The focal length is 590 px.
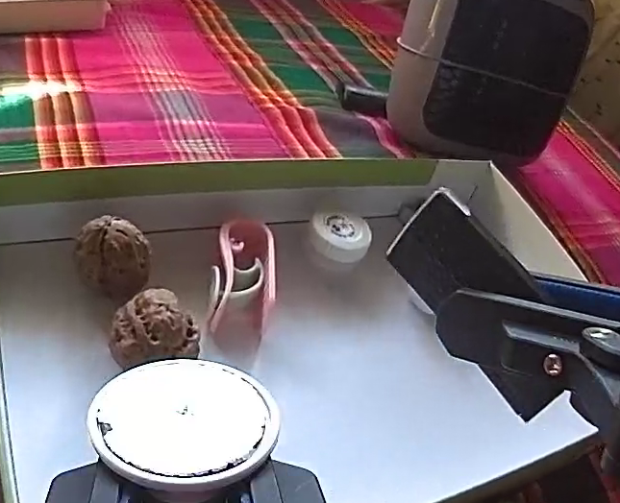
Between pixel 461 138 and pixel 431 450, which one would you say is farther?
pixel 461 138

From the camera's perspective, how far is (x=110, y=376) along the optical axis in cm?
18.1

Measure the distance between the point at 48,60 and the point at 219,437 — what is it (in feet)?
0.98

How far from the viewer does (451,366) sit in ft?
0.77

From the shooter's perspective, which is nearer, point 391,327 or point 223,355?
point 223,355

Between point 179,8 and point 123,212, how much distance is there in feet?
0.89

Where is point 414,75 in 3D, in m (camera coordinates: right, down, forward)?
(0.062, -0.098, 0.322)

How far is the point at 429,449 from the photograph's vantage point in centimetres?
20.3

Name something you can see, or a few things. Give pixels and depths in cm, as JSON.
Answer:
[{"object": "pink plastic clip", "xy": [245, 284], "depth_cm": 21.8}, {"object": "round white lid", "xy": [183, 425], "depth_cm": 9.7}]

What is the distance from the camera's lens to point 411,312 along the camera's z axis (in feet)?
0.82

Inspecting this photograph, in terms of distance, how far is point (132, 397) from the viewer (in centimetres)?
10.1

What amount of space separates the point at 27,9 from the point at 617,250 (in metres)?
0.41

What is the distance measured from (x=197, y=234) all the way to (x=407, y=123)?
159 millimetres

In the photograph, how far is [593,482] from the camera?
8.53 inches

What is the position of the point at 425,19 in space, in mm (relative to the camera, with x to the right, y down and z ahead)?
(68, -126, 307)

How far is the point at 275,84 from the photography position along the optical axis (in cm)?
36.7

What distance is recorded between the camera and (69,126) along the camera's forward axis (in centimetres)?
27.2

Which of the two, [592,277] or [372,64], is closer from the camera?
[592,277]
